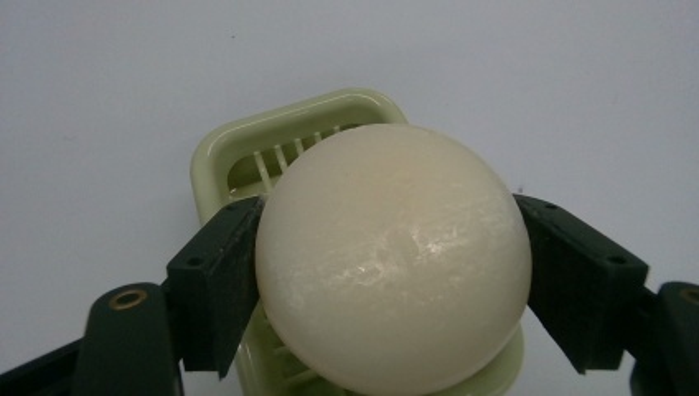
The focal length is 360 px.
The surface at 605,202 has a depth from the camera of 0.16 m.
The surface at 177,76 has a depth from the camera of 0.19 m.
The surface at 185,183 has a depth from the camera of 0.16 m.
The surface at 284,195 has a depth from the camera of 0.08 m.
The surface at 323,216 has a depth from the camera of 0.08 m.
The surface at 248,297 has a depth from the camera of 0.08 m.
